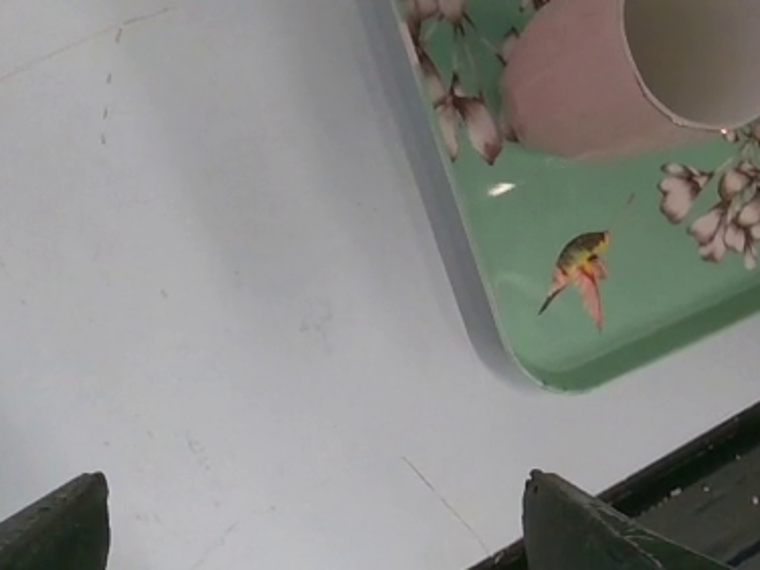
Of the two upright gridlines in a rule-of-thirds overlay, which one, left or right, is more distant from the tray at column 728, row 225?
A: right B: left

B: left

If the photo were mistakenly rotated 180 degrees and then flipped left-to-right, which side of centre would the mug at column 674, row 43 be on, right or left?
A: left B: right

B: right

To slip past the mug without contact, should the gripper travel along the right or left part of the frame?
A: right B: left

B: left

